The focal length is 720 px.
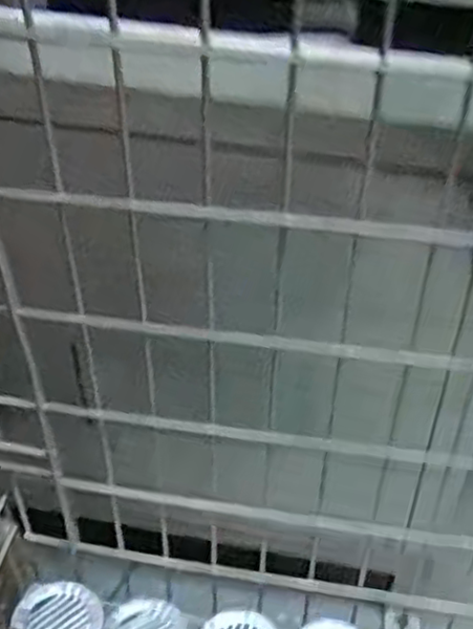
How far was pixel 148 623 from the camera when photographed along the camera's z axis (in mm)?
720

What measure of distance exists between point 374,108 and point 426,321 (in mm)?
275

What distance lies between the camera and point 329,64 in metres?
0.464

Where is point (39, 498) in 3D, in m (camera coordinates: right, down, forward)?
(-0.265, 0.248, 0.970)

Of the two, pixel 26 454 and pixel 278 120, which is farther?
pixel 26 454

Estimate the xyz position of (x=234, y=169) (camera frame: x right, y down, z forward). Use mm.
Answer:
(-1, -129, 673)

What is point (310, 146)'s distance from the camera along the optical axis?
0.628 metres

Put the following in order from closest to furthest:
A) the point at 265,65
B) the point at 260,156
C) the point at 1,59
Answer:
the point at 265,65
the point at 1,59
the point at 260,156

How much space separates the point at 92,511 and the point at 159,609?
276mm

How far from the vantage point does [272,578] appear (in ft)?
2.308

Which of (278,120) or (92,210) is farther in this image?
(278,120)

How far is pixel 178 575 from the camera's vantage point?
3.359 ft

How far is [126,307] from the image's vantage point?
55.3cm

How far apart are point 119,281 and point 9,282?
82 mm

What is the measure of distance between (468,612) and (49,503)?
0.569 m

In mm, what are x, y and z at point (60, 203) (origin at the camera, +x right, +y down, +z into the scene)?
(-117, -73, 508)

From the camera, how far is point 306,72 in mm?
474

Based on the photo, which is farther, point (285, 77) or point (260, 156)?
point (260, 156)

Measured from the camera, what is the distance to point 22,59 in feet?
1.634

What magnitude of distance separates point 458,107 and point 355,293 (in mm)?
270

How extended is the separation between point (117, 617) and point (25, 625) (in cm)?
8.9

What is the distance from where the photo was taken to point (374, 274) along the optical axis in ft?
2.214

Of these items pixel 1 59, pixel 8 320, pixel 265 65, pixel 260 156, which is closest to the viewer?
pixel 265 65
